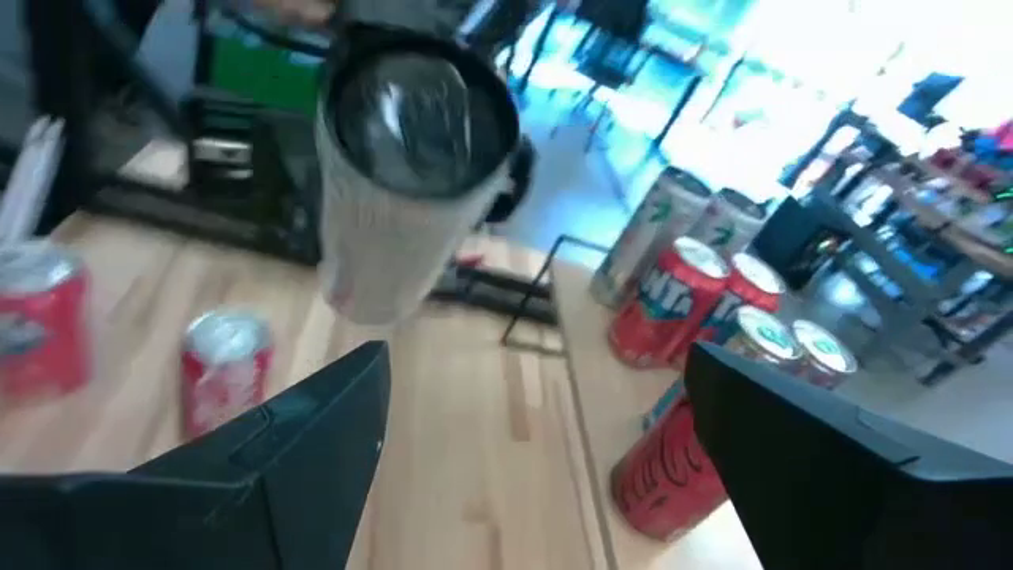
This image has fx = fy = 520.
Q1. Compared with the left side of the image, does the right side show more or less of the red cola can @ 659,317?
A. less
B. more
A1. B

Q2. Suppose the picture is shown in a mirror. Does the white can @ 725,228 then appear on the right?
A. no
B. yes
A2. A

